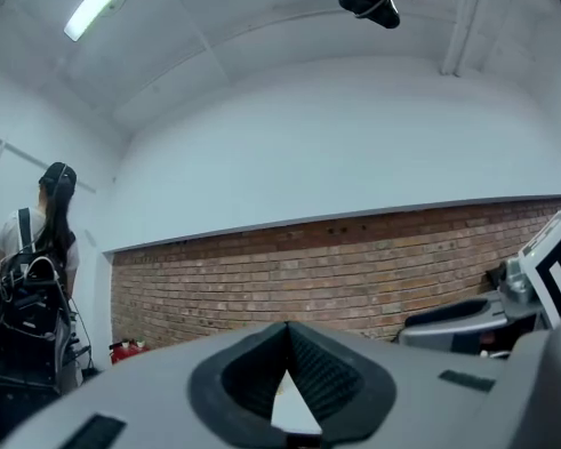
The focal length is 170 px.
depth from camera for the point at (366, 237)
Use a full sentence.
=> The point at (366, 237) has a depth from the camera of 90.0 cm.
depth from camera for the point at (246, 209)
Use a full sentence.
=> The point at (246, 209) has a depth from the camera of 98.8 cm.
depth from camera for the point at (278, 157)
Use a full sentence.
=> The point at (278, 157) has a depth from the camera of 104.8 cm.
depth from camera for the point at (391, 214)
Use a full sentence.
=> The point at (391, 214) has a depth from the camera of 90.0 cm.
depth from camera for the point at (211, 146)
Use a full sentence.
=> The point at (211, 146) has a depth from the camera of 126.1 cm.
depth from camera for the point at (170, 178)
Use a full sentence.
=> The point at (170, 178) has a depth from the camera of 128.8 cm.
